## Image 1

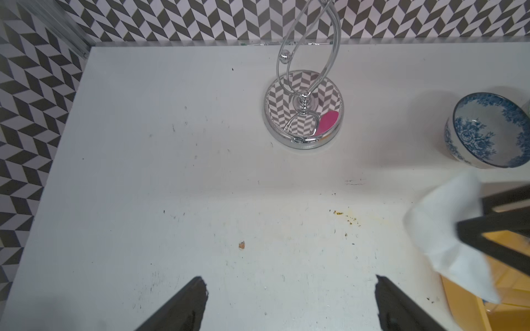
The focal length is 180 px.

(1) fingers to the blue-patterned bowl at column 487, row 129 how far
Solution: Around 0.440 m.
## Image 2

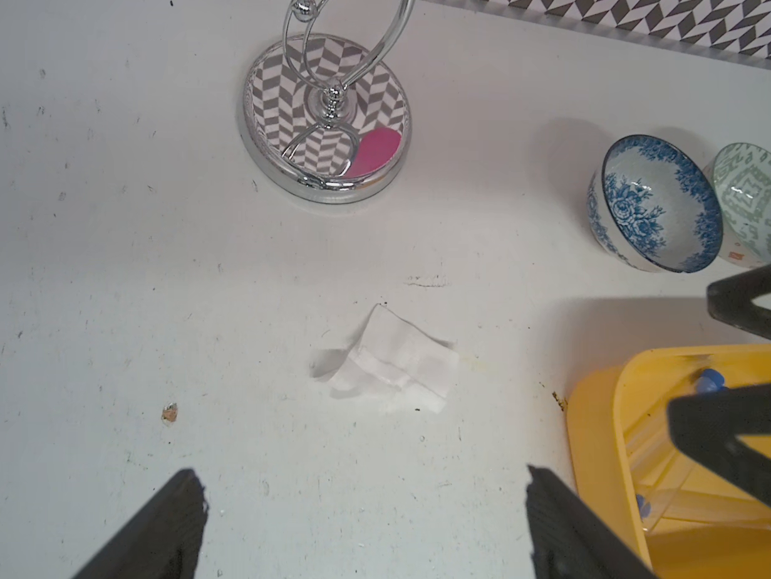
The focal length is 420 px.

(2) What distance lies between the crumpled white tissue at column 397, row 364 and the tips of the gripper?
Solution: Around 0.233 m.
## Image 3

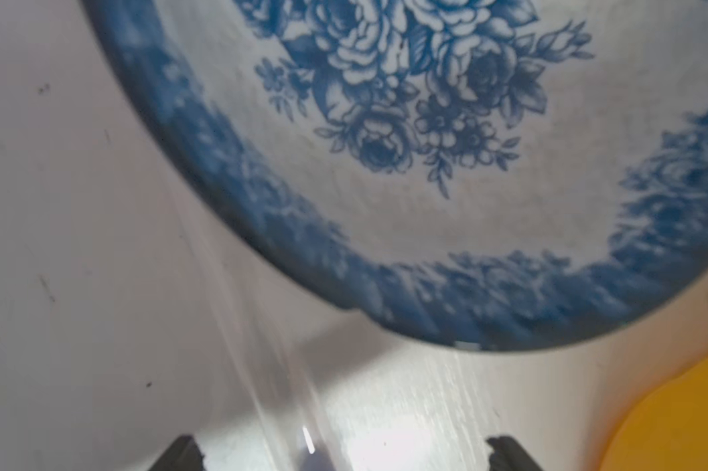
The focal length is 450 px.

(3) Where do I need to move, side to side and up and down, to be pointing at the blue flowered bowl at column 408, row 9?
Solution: Right 0.022 m / up 0.075 m.
